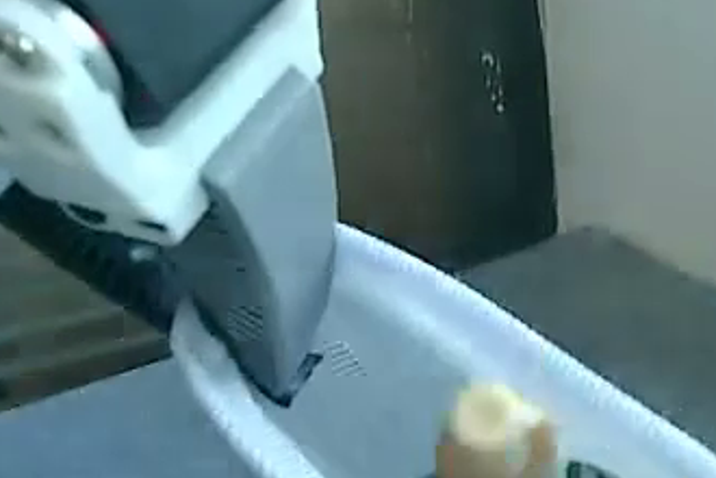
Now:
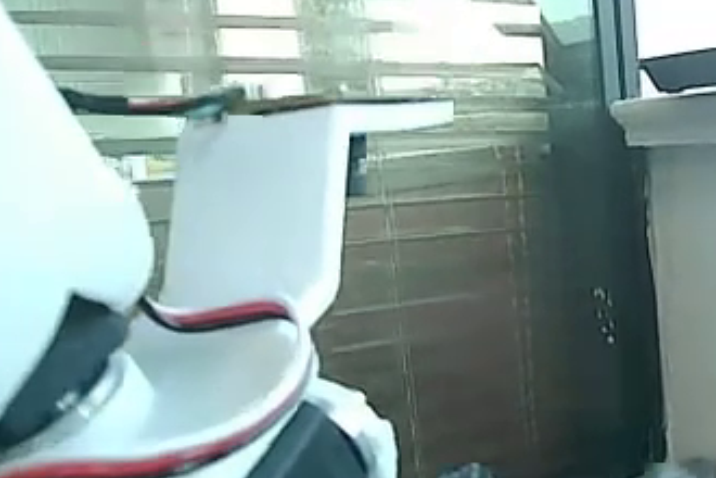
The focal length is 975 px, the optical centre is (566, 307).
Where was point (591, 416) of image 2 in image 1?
[483, 188]
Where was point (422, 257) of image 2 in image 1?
hidden
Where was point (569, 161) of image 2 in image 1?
out of view
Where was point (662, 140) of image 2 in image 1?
out of view
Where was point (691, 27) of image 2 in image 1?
out of view
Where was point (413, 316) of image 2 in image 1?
hidden
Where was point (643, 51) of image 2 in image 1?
out of view
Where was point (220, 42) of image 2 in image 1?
out of view
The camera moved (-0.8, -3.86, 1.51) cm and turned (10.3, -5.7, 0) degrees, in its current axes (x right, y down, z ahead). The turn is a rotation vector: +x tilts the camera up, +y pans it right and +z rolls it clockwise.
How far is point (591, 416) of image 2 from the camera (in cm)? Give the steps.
Same point in image 1: (483, 188)
Lens distortion: small
Corrected for the turn = (483, 188) rotated by (-10.3, 5.7, 0) degrees = (581, 364)
Parallax in y = 364 − 416 = -52 px
Pixels from centre = 364 − 307 = 57 px
Depth = (focal length × move down − pixels from centre × move ahead) ÷ parallax = (975 × (-3.86) − 57 × 1.51) ÷ (-52) = (-3763.5 − 86.07) ÷ (-52) = -3849.57 ÷ (-52) = 74.0 cm
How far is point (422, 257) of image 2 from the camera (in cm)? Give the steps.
Same point in image 1: hidden, so can't triangulate
Depth ≈ 66.1 cm
